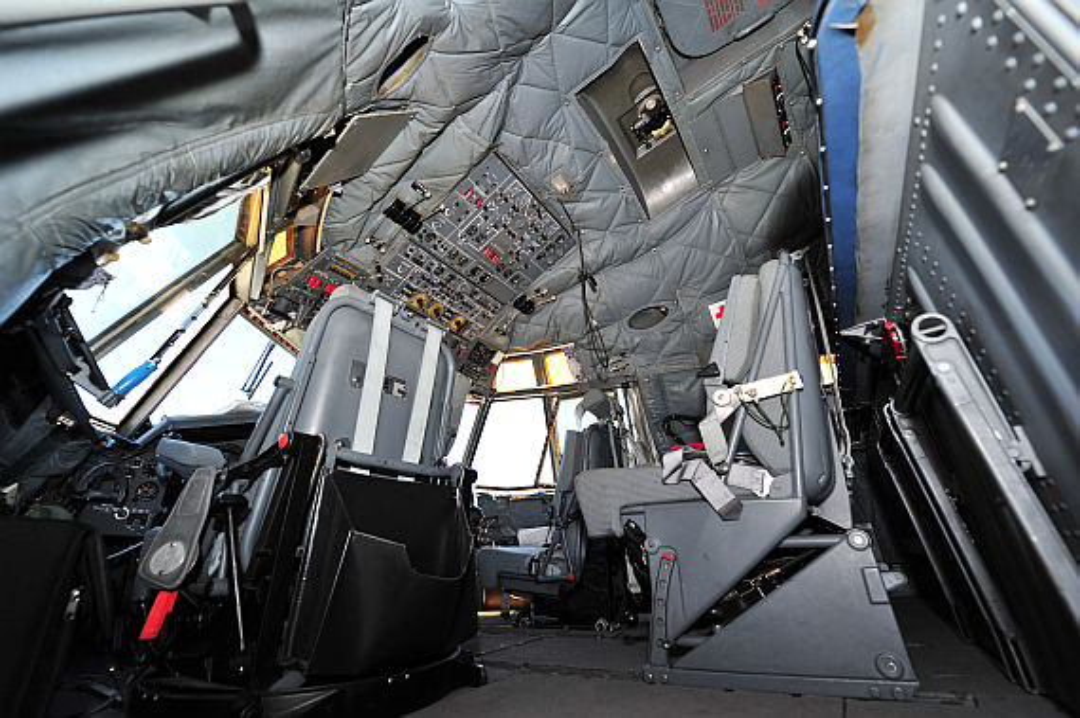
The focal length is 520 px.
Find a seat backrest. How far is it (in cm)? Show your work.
Pixel: (366, 389)
Edge pixels: (241, 527), (434, 326)
Size in pixels = √((434 − 241)² + (527 − 326)²) = 279 px
Actual size ≈ 72.4 cm
Distance from the camera = focal length × actual size ÷ size in pixels = 520 × 72.4 ÷ 279 = 134.9 cm
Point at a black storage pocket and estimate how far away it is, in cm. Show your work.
Pixel: (381, 578)
Edge pixels: (340, 675), (423, 484)
Size in pixels = √((423 − 340)² + (675 − 484)²) = 208 px
Actual size ≈ 47.0 cm
Distance from the camera = focal length × actual size ÷ size in pixels = 520 × 47.0 ÷ 208 = 117.5 cm
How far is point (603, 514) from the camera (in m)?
1.51
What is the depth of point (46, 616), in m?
0.71
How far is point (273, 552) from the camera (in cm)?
111.0
